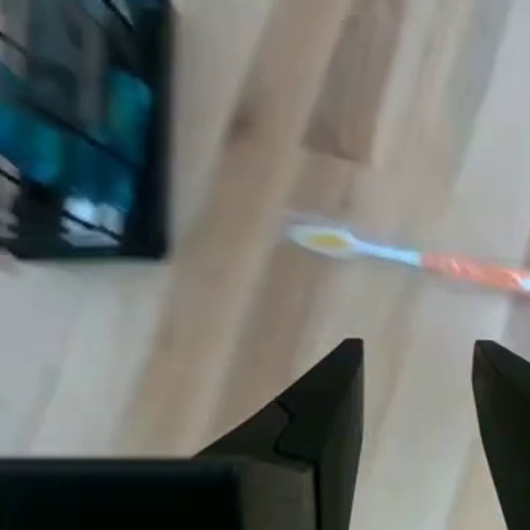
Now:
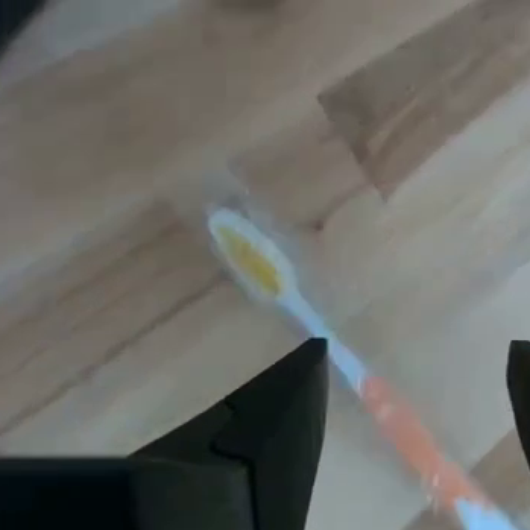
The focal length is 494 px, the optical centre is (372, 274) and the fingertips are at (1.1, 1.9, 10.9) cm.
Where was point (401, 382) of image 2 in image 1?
[446, 244]
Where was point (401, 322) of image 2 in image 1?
[423, 216]
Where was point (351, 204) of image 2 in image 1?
[357, 180]
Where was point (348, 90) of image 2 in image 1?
[313, 128]
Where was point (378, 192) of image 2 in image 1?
[364, 164]
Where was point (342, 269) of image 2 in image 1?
[372, 214]
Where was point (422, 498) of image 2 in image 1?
[504, 294]
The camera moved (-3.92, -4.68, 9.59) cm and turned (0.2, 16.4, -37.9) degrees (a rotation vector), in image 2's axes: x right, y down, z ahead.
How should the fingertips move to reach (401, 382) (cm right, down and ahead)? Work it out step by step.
Match in image 1: (446, 244)
Lens distortion: small
Corrected for the turn = (446, 244) rotated by (-0.2, -16.4, 37.9) degrees = (316, 252)
Parallax in y = 252 - 382 = -130 px
Pixels from centre = 252 - 274 = -22 px
Depth = (focal length * move down - pixels from centre * move ahead) / parallax = (494 * (-4.68) - (-22) * 9.59) / (-130) = (-2311.92 - (-210.98)) / (-130) = -2100.94 / (-130) = 16.2 cm
Right of the camera = (x - centre x) * depth / focal length = (401 - 372) * 16.2 / 494 = 1.0 cm
Down from the camera = (y - centre y) * depth / focal length = (382 - 274) * 16.2 / 494 = 3.5 cm
Offset = (right, down, depth) - fingertips = (1.0, 3.5, 16.2) - (1.1, 1.9, 10.9) = (-0.1, 1.6, 5.3) cm
Between the fingers? no
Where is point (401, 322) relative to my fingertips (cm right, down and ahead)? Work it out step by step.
Match in image 1: (423, 216)
Lens distortion: small
Corrected for the turn = (423, 216) rotated by (-0.2, -16.4, 37.9) degrees = (315, 216)
Parallax in y = 216 - 322 = -106 px
Pixels from centre = 216 - 274 = -58 px
Depth = (focal length * move down - pixels from centre * move ahead) / parallax = (494 * (-4.68) - (-58) * 9.59) / (-106) = (-2311.92 - (-556.22)) / (-106) = -1755.7 / (-106) = 16.6 cm
Right of the camera = (x - centre x) * depth / focal length = (401 - 372) * 16.6 / 494 = 1.0 cm
Down from the camera = (y - centre y) * depth / focal length = (322 - 274) * 16.6 / 494 = 1.6 cm
Offset = (right, down, depth) - fingertips = (1.0, 1.6, 16.6) - (1.1, 1.9, 10.9) = (-0.1, -0.3, 5.7) cm
Between the fingers? no
